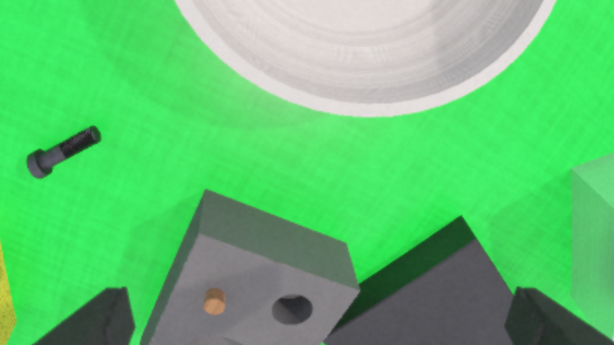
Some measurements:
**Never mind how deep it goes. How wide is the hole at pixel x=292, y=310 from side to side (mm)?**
18

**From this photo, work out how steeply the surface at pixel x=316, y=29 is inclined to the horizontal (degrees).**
35

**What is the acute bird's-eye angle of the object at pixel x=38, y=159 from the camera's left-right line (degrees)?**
21

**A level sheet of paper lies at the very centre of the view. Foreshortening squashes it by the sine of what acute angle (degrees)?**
63

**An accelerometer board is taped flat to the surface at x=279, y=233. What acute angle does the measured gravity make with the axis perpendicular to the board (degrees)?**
90

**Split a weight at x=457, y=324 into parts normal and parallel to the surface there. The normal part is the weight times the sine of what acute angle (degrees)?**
90

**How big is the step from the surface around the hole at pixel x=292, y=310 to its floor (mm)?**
17

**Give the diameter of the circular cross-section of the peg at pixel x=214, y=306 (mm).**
8

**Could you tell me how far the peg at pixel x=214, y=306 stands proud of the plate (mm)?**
7

